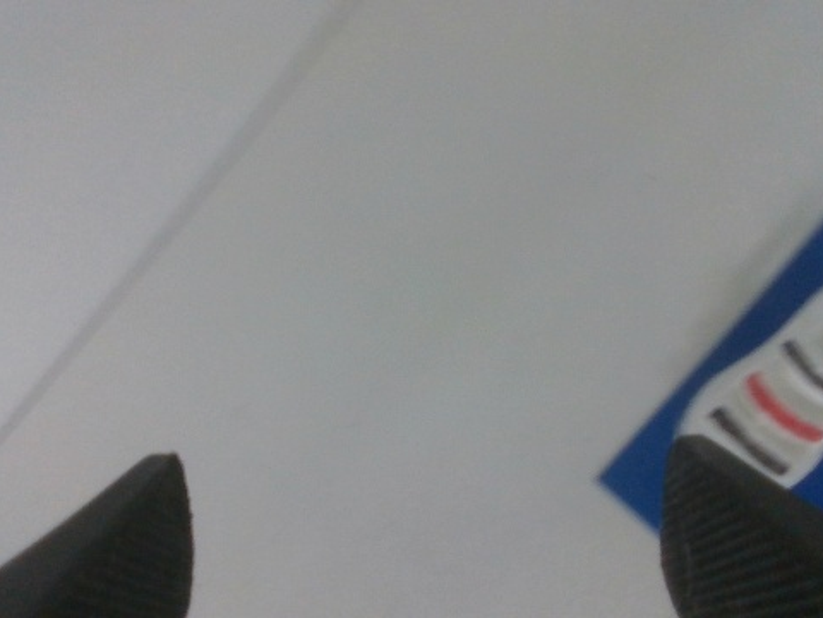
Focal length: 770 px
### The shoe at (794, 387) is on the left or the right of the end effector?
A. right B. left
A

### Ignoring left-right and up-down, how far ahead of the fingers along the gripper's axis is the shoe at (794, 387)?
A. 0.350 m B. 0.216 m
B

